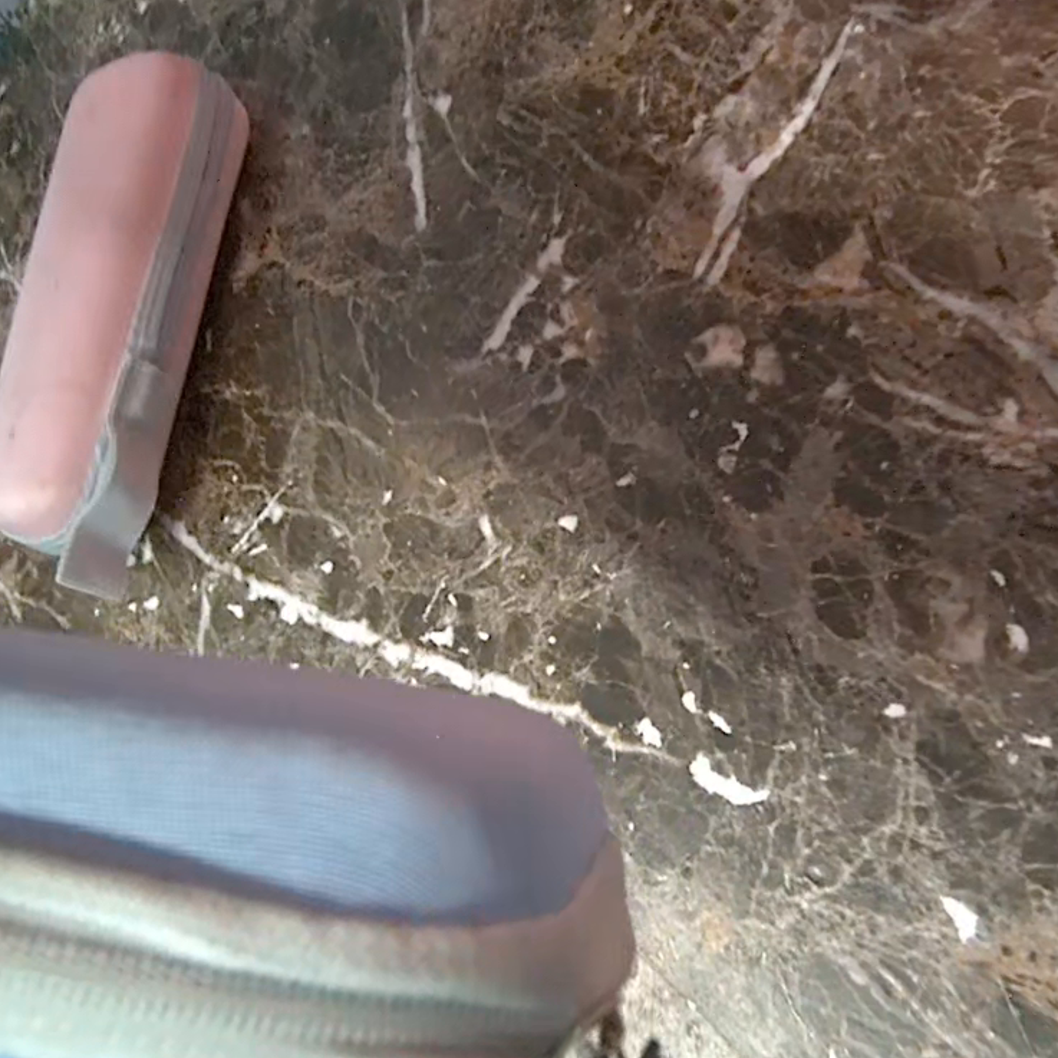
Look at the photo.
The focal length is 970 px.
Next: overall length of the pastel pink oblong hard-shell case near (158, 127). Round it.
Looks like 17 centimeters.
Does the pastel pink oblong hard-shell case near (158, 127) fit in 20 centimeters of space side to side?
Yes.
